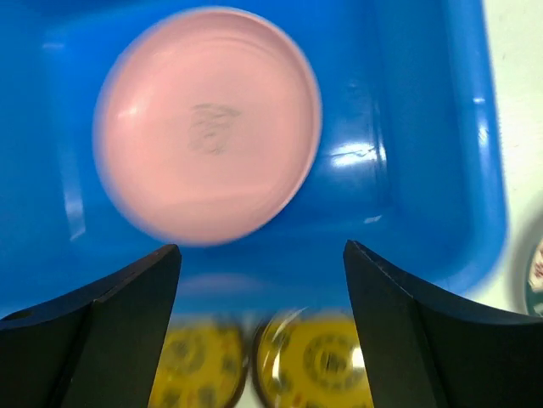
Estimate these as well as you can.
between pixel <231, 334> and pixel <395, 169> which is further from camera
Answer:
pixel <231, 334>
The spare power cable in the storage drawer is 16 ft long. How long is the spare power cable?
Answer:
16 ft
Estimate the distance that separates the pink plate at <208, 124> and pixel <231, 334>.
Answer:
8.1 in
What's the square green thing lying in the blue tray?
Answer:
It's round and pink, not square and green.
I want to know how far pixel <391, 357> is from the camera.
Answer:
3.6 in
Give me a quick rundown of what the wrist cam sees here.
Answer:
A round, pale pink plate-like item sits inside a blue tray on a light surface. Two dark gripper fingers come in from the bottom corners, with two round yellow items with dark rims between them. Part of another round, dark-edged item shows at the right edge.
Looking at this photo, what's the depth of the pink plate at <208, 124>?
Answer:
12.4 in
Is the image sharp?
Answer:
No, it's blurry, with some bright glare on the shiny surfaces.
